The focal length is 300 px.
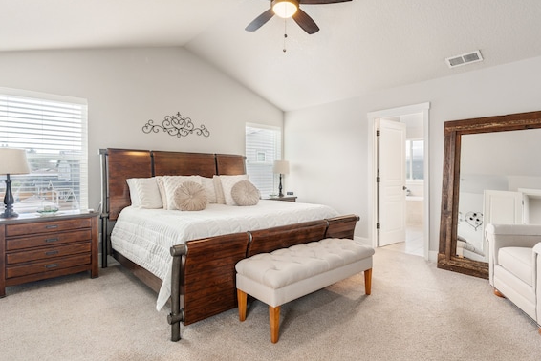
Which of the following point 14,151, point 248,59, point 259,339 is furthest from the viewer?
point 248,59

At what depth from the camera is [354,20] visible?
3.38 metres

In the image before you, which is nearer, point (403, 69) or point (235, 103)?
point (403, 69)

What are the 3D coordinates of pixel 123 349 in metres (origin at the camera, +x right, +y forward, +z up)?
(-1.01, 2.14, -1.17)

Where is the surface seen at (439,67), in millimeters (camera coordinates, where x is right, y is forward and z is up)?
(2169, 3742, 1457)

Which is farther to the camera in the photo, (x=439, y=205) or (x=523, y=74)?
(x=439, y=205)

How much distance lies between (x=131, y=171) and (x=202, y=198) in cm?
129

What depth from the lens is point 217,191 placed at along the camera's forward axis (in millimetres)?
4383

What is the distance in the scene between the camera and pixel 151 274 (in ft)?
9.26

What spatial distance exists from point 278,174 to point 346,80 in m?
2.34

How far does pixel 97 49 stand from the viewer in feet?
13.4

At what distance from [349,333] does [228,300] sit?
101 centimetres

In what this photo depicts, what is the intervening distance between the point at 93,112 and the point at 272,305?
11.5ft

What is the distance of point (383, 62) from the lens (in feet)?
13.0

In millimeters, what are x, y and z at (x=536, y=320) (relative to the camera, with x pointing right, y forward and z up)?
(2013, 2194, -1056)

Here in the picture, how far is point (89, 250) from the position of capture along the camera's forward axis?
3556 millimetres

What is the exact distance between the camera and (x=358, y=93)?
190 inches

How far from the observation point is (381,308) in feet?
8.69

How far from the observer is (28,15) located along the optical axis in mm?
2699

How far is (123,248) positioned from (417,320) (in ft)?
9.95

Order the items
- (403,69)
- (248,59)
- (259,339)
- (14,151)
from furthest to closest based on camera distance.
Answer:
(248,59) → (403,69) → (14,151) → (259,339)

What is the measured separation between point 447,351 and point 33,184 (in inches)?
176

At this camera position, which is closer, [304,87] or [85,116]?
[85,116]
